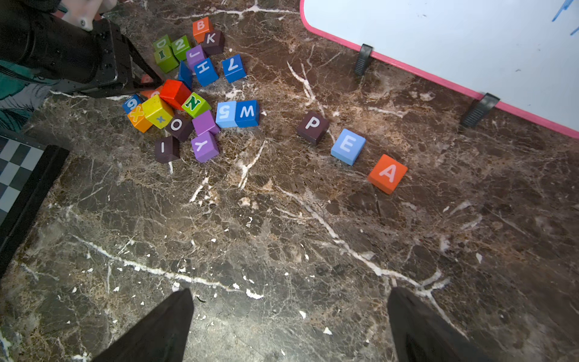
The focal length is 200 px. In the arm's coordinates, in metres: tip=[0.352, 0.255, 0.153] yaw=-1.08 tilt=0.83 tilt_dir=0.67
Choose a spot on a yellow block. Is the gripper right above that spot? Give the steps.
Yellow block: at (159, 113)
Where the gripper would land: (311, 281)
Error right in the picture ≈ -0.212 m
Error up in the picture ≈ 0.210 m
Picture right, in the arm's axes = (cos(yaw), sin(yaw)) = (cos(-1.08), sin(-1.08)) = (0.471, -0.882)
Picture up, in the arm's axes = (-sin(yaw), cos(yaw)) = (0.882, 0.471)
Move = error right · picture right + error up · picture up = -0.212 · (0.471, -0.882) + 0.210 · (0.882, 0.471) = (0.085, 0.286) m
Target = tip + move = (0.352, 0.255) + (0.085, 0.286) = (0.437, 0.541) m
Length of the move = √(0.085² + 0.286²) = 0.298 m
Lined up (within 0.02 m)? 0.298 ≥ 0.02, so no
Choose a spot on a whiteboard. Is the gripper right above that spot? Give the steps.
Whiteboard: at (493, 47)
Where the gripper would land: (311, 281)
Error right in the picture ≈ 0.188 m
Error up in the picture ≈ 0.200 m
Picture right, in the arm's axes = (cos(yaw), sin(yaw)) = (cos(-1.08), sin(-1.08)) = (0.471, -0.882)
Picture up, in the arm's axes = (-sin(yaw), cos(yaw)) = (0.882, 0.471)
Move = error right · picture right + error up · picture up = 0.188 · (0.471, -0.882) + 0.200 · (0.882, 0.471) = (0.265, -0.072) m
Target = tip + move = (0.352, 0.255) + (0.265, -0.072) = (0.617, 0.183) m
Length of the move = √(0.265² + (-0.072)²) = 0.275 m
Lined up (within 0.02 m)? 0.275 ≥ 0.02, so no
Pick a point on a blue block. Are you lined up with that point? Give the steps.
Blue block: at (346, 148)
Where the gripper would land: (311, 281)
Error right in the picture ≈ 0.049 m
Error up in the picture ≈ 0.136 m
Picture right, in the arm's axes = (cos(yaw), sin(yaw)) = (cos(-1.08), sin(-1.08)) = (0.471, -0.882)
Picture up, in the arm's axes = (-sin(yaw), cos(yaw)) = (0.882, 0.471)
Move = error right · picture right + error up · picture up = 0.049 · (0.471, -0.882) + 0.136 · (0.882, 0.471) = (0.143, 0.021) m
Target = tip + move = (0.352, 0.255) + (0.143, 0.021) = (0.495, 0.276) m
Length of the move = √(0.143² + 0.021²) = 0.145 m
Lined up (within 0.02 m)? 0.145 ≥ 0.02, so no
